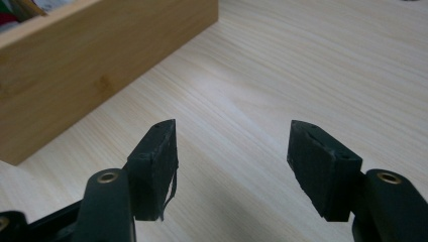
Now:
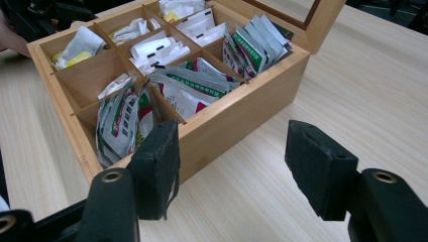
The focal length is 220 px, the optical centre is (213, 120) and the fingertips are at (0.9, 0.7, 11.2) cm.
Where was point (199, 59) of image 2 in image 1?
out of view
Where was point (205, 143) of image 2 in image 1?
[94, 54]
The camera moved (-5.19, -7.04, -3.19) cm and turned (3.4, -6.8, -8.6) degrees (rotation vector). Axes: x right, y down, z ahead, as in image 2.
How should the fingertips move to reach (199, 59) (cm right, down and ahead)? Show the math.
In image 1: out of view, so can't triangulate
Depth by eye ≈ 22.6 cm
Right of the camera = (x - centre x) × depth / focal length = (199 - 213) × 22.6 / 220 = -1.4 cm
Down from the camera = (y - centre y) × depth / focal length = (59 - 120) × 22.6 / 220 = -6.3 cm
From the fingertips = (right, down, depth) - fingertips = (-1.4, -6.3, 22.6) - (0.9, 0.7, 11.2) = (-2.3, -7.0, 11.4) cm
Between the fingers? no
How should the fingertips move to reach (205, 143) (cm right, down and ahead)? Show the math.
In image 1: (94, 54)
Lens distortion: small
With the camera's turn undone = (94, 54) rotated by (-3.4, 6.8, 8.6) degrees = (137, 57)
Parallax in y = 57 - 143 = -86 px
Pixels from centre = 57 - 120 = -63 px
Depth = (focal length × move down - pixels from centre × move ahead) / parallax = (220 × (-7.04) - (-63) × (-3.19)) / (-86) = (-1548.8 - 200.97) / (-86) = -1749.77 / (-86) = 20.3 cm
Right of the camera = (x - centre x) × depth / focal length = (205 - 213) × 20.3 / 220 = -0.7 cm
Down from the camera = (y - centre y) × depth / focal length = (143 - 120) × 20.3 / 220 = 2.1 cm
From the fingertips = (right, down, depth) - fingertips = (-0.7, 2.1, 20.3) - (0.9, 0.7, 11.2) = (-1.6, 1.4, 9.1) cm
Between the fingers? no
